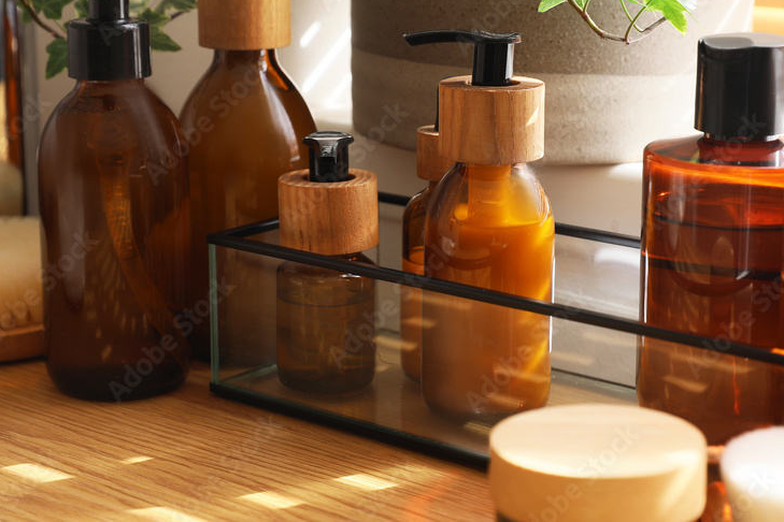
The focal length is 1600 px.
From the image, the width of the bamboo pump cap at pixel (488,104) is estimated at 45mm.
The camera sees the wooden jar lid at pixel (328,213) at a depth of 688mm.
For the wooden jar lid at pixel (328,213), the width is 42mm.
